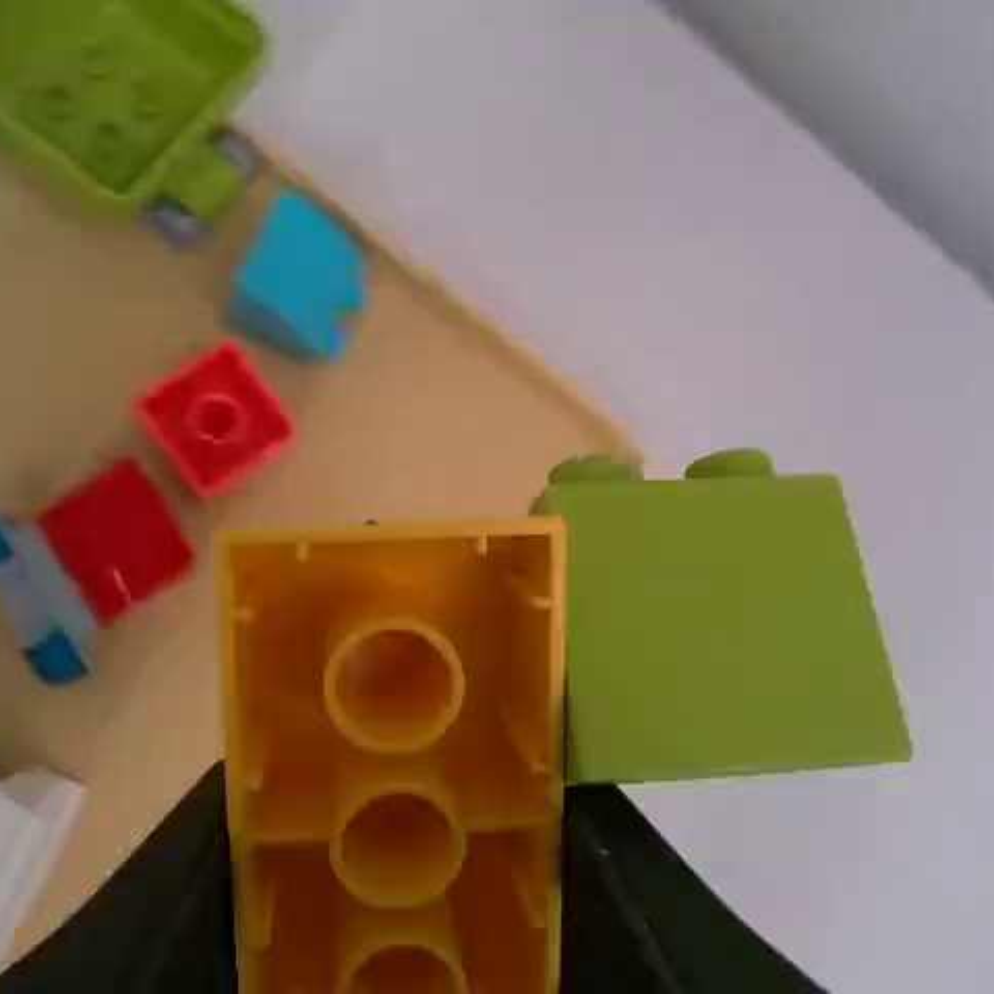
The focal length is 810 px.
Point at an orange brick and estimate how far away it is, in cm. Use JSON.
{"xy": [394, 725], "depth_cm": 7.8}
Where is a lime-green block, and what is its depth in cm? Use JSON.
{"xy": [732, 632], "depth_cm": 7.9}
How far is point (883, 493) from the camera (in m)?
0.302
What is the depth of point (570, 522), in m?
0.085
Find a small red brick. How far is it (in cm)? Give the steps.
Position in the image: (214, 417)
Edges: (168, 455), (264, 383)
Size in pixels = sqrt((264 - 168)**2 + (455 - 383)**2) = 120 px
True size ~ 3.2 cm
Depth = focal length * true size / size in pixels = 810 * 3.2 / 120 = 21.6 cm
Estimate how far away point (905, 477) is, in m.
0.307
